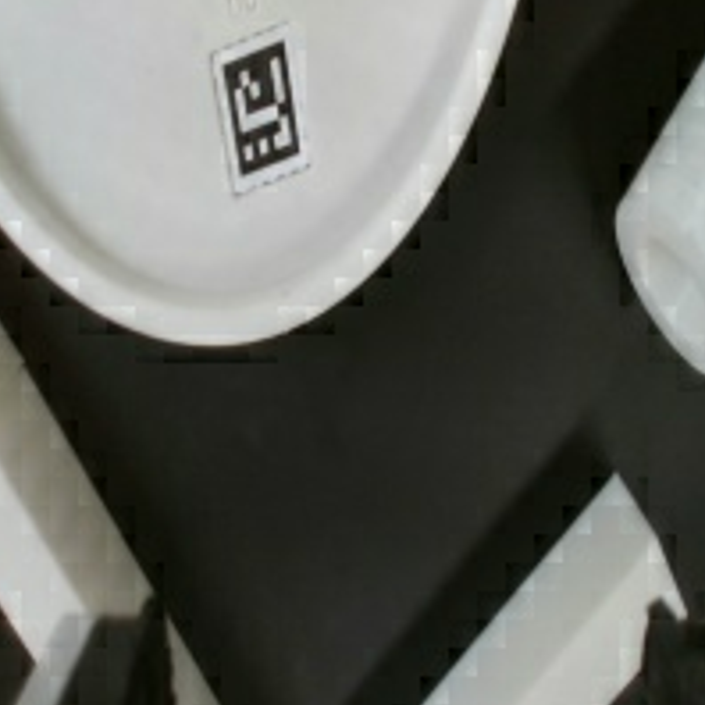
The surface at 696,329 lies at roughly 0.172 m from the camera.
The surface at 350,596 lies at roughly 0.210 m from the camera.
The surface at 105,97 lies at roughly 0.171 m from the camera.
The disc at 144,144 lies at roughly 0.174 m from the camera.
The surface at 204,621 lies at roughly 0.210 m from the camera.
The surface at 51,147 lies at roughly 0.171 m from the camera.
